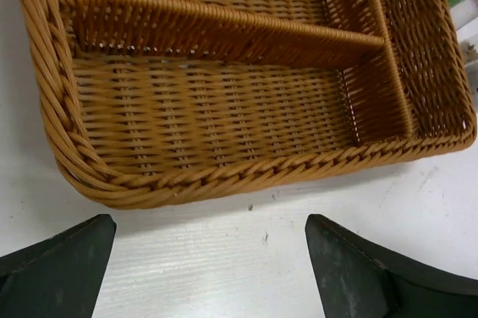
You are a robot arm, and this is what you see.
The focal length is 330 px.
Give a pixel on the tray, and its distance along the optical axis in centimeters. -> x=124, y=185, 15 cm
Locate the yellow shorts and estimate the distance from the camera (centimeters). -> I can't spot any yellow shorts.
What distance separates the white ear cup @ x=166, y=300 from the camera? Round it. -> I can't see the white ear cup here.
